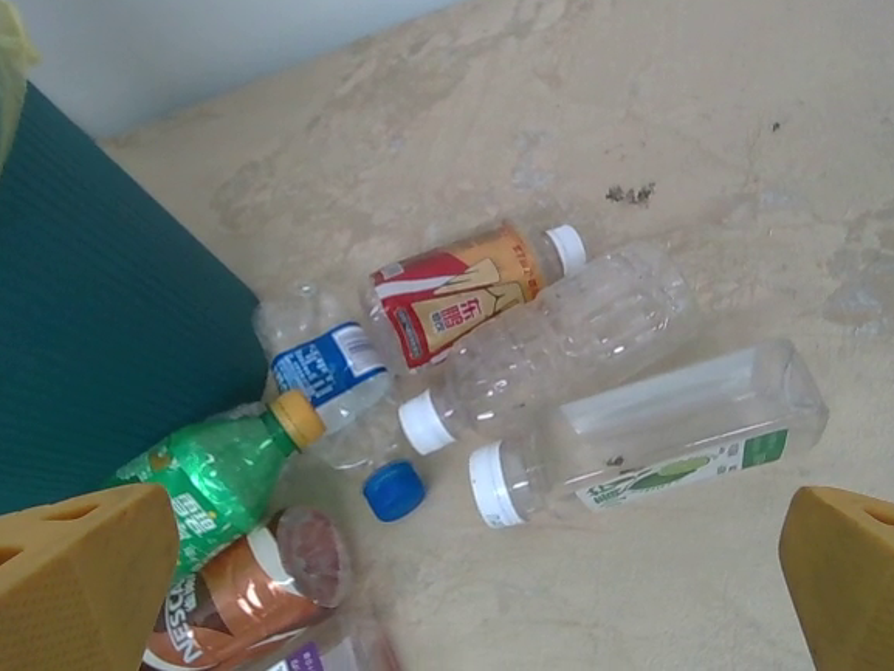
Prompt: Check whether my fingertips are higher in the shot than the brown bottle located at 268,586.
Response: Yes.

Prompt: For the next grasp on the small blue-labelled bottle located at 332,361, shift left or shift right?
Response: With respect to the fingers, the small blue-labelled bottle located at 332,361 is located on the left.

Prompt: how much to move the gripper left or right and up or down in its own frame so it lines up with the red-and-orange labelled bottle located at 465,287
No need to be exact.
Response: The in-plane displacement from the gripper axis to the red-and-orange labelled bottle located at 465,287 amounts to 8 mm to the left and 75 mm down.

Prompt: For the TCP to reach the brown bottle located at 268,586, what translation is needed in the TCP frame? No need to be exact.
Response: The move that takes the tool tip to the brown bottle located at 268,586, in its own frame, is 99 mm to the left, 179 mm down and 124 mm forward.

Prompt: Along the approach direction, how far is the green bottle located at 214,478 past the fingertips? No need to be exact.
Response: The green bottle located at 214,478 lies ahead of the gripper tips, along the gripper axis, by 149 mm.

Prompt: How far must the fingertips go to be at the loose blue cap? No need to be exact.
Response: The Euclidean distance from the gripper fingertips to the loose blue cap is 245 mm.

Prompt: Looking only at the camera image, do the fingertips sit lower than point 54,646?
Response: No.

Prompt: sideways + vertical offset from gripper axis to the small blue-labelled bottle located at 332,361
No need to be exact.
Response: In gripper coordinates, pointing the fingers straight at the small blue-labelled bottle located at 332,361 calls for a shift of 87 mm to the left and 124 mm down.

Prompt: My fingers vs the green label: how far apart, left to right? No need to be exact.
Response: Laterally, the green label lies away from the gripper tips by 91 mm to the right.

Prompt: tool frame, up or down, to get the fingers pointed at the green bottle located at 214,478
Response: In the end effector's frame, the vertical direction toward the green bottle located at 214,478 is down.

